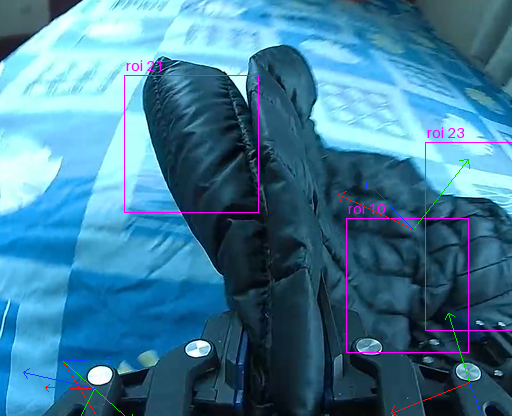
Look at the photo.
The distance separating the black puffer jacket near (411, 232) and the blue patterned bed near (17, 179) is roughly 43.2 centimetres.
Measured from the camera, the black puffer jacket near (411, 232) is 30.4 centimetres away.
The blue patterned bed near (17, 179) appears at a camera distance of 29.0 centimetres.
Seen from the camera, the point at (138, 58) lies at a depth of 51.0 centimetres.
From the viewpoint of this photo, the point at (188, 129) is 13.1 centimetres away.
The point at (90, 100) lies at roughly 40.1 centimetres from the camera.
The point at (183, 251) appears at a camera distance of 28.7 centimetres.
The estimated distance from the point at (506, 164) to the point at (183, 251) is 64.1 centimetres.
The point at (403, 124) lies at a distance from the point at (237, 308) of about 53.6 centimetres.
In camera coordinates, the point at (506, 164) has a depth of 52.5 centimetres.
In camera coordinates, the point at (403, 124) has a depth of 52.6 centimetres.
